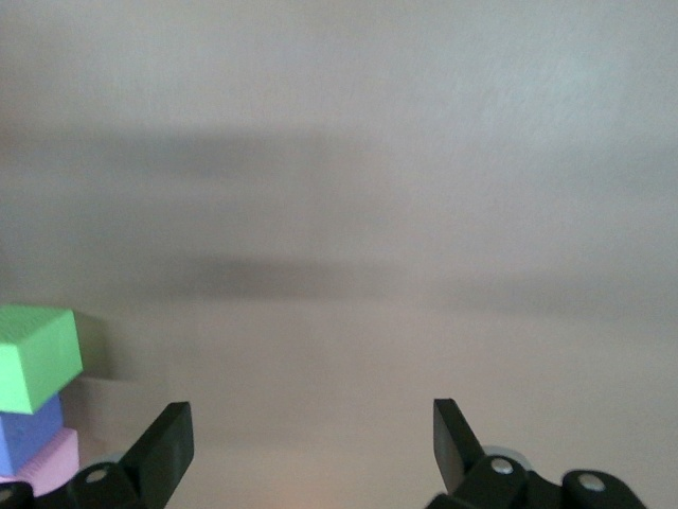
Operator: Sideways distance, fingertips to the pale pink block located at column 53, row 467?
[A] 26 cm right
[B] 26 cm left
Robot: [B]
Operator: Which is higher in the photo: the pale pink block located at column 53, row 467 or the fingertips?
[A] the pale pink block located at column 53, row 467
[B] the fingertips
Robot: [B]
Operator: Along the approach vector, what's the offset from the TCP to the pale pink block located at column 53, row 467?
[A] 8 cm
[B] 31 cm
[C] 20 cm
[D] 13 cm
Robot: [C]
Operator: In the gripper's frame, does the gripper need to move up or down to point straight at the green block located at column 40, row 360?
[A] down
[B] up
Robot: [A]
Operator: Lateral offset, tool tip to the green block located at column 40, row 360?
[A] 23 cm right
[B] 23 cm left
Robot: [B]
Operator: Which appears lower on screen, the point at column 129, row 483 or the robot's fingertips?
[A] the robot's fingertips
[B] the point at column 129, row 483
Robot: [B]
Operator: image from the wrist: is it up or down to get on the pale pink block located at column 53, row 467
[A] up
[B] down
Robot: [B]
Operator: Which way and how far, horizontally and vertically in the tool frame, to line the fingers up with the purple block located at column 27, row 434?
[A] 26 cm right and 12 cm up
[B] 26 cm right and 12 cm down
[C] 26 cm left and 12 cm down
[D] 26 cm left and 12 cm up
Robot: [C]
